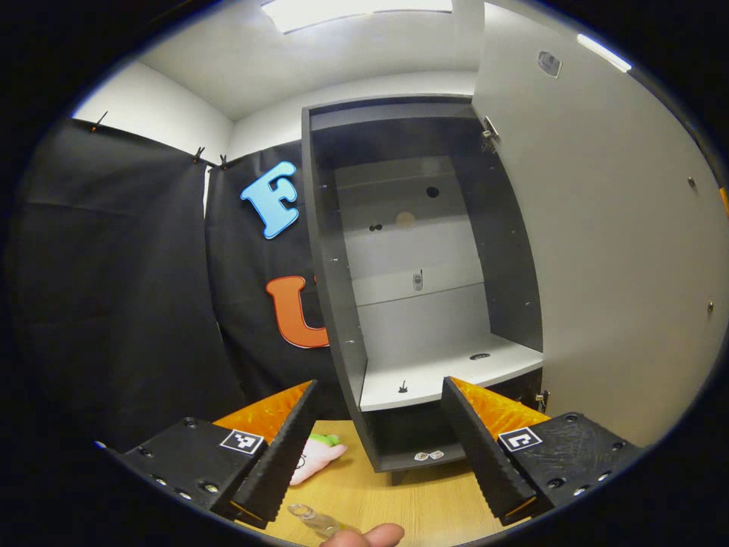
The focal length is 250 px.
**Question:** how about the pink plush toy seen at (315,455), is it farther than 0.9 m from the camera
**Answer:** Nope

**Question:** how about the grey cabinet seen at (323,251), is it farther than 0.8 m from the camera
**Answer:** Nope

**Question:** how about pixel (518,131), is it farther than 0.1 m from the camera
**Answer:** Yep

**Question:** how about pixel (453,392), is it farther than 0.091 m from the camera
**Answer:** Yep

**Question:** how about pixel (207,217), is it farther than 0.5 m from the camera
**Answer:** Yep

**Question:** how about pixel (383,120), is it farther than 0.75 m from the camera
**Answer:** Nope

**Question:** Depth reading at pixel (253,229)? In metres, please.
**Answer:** Roughly 0.883 m

